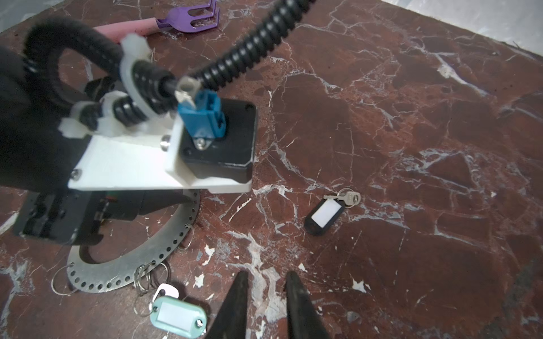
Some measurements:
In this photo, of the spot at pixel (310, 25) and the pale teal tag at pixel (177, 315), the one closer to the camera is the pale teal tag at pixel (177, 315).
In this image, the depth of the spot at pixel (77, 295) is roughly 176 millimeters.
The spot at pixel (459, 273) sits 167 millimeters from the camera.
The range from the camera to the black tag at pixel (323, 215) is 189 millimeters.
The spot at pixel (219, 323) sits 63 millimeters from the camera.
Measured from the camera, the spot at pixel (359, 250) is 178 millimeters away.
In this image, the depth of the spot at pixel (237, 154) is roughly 84 millimeters.
In camera coordinates, the spot at pixel (366, 293) has a depth of 165 millimeters.
